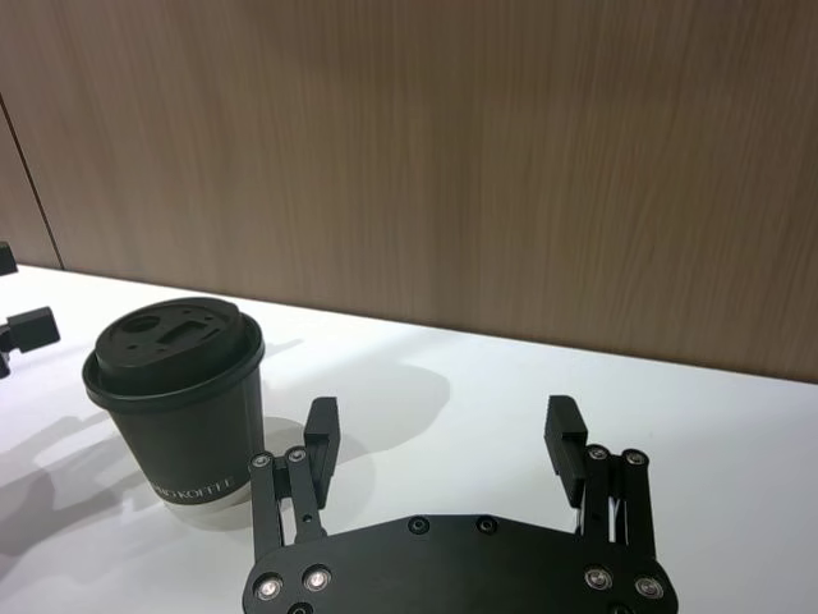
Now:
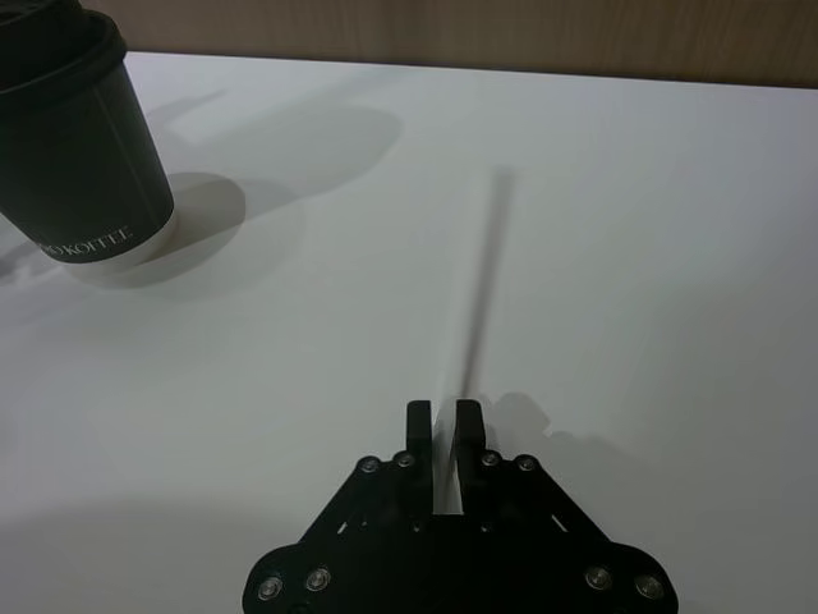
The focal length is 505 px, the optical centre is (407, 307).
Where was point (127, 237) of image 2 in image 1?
[230, 485]
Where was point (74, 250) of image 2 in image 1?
[186, 495]
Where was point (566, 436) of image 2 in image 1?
out of view
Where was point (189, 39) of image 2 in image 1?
[275, 292]
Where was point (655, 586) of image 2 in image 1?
on the gripper
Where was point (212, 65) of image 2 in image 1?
[291, 315]
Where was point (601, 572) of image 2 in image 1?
on the gripper
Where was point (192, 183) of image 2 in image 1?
[275, 428]
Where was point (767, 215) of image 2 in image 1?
[767, 498]
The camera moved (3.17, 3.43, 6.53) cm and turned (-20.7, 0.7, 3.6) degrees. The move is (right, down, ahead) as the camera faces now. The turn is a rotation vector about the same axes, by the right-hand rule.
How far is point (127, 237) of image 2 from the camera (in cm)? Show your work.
In image 1: (230, 485)
Lens distortion: small
Corrected for the turn = (230, 485) rotated by (20.7, -0.7, -3.6) degrees = (239, 306)
Shift in x = 239 − 127 = 112 px
Pixels from centre = 239 − 407 = -168 px
Depth = (focal length × move right − pixels from centre × move ahead) ÷ shift = (505 × 3.17 − (-168) × 6.53) ÷ 112 = (1600.85 − (-1097.04)) ÷ 112 = 2697.89 ÷ 112 = 24.1 cm
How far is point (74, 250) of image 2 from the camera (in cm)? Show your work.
In image 1: (186, 495)
Lens distortion: small
Corrected for the turn = (186, 495) rotated by (20.7, -0.7, -3.6) degrees = (200, 318)
Shift in x = 200 − 74 = 126 px
Pixels from centre = 200 − 407 = -207 px
Depth = (focal length × move right − pixels from centre × move ahead) ÷ shift = (505 × 3.17 − (-207) × 6.53) ÷ 126 = (1600.85 − (-1351.71)) ÷ 126 = 2952.56 ÷ 126 = 23.4 cm
